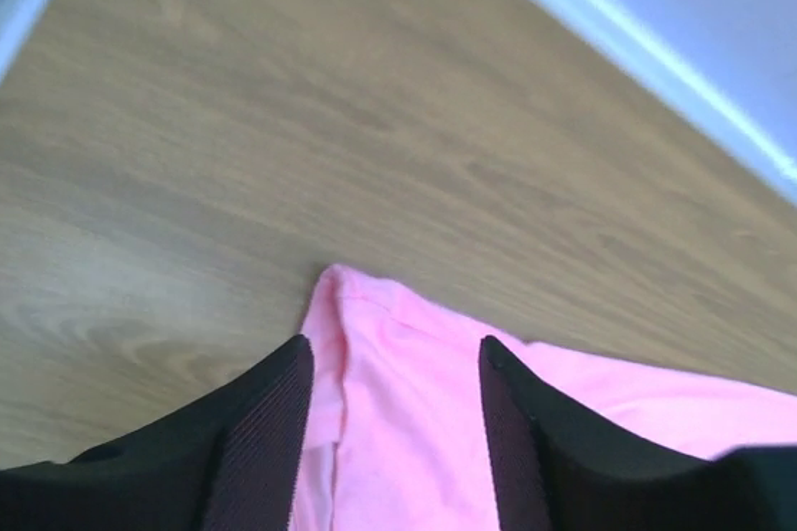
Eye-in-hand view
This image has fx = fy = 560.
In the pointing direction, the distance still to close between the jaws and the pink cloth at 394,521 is 9mm.
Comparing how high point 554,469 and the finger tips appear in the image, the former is lower.
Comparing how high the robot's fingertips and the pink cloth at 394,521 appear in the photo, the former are higher.
